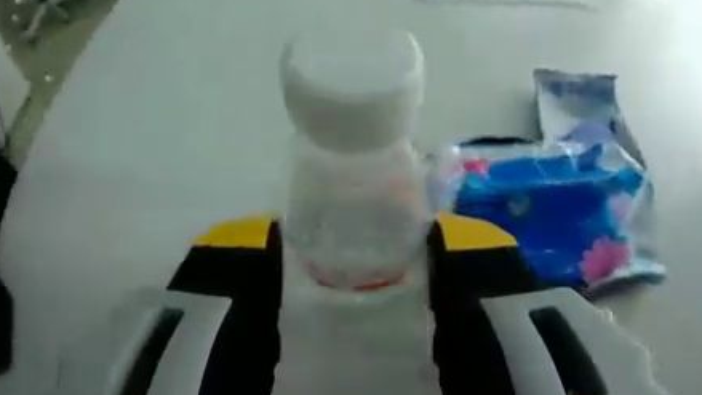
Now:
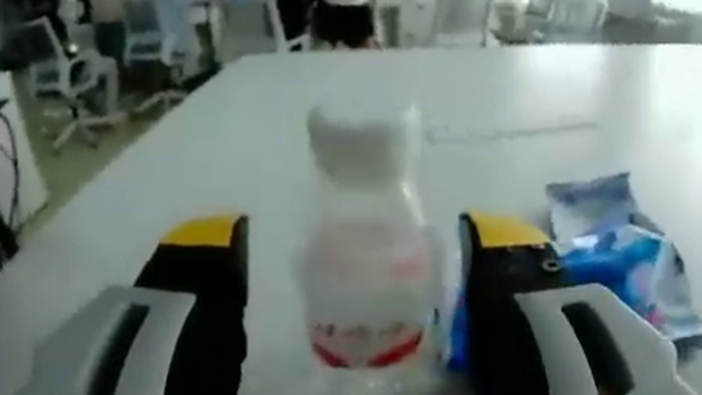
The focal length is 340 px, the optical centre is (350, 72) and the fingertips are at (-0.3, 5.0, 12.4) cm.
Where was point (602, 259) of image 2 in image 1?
[583, 179]
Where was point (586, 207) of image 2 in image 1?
[572, 102]
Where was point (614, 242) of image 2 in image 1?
[598, 156]
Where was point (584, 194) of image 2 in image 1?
[571, 87]
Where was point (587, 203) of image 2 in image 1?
[573, 99]
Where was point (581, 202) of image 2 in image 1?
[567, 95]
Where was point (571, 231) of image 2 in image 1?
[558, 126]
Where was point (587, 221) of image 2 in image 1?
[573, 118]
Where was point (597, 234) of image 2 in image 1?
[582, 141]
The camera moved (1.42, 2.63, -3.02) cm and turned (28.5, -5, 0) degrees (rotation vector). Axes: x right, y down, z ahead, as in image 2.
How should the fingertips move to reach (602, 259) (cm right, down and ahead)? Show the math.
Same point in image 1: (583, 179)
Lens distortion: too large to triangulate
Estimated depth: about 13.1 cm
Right of the camera: about 14.4 cm
Down from the camera: about 10.7 cm
Offset = (right, down, depth) - fingertips = (14.4, 10.7, 13.1) - (-0.3, 5.0, 12.4) = (14.7, 5.7, 0.7) cm
If I closed now, would that point be between the fingertips? no
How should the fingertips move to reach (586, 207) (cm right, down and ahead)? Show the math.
Same point in image 1: (572, 102)
Lens distortion: too large to triangulate
Estimated depth: about 24.3 cm
Right of the camera: about 22.1 cm
Down from the camera: about 12.6 cm
Offset = (right, down, depth) - fingertips = (22.1, 12.6, 24.3) - (-0.3, 5.0, 12.4) = (22.4, 7.6, 11.9) cm
If I closed now, would that point be between the fingertips? no
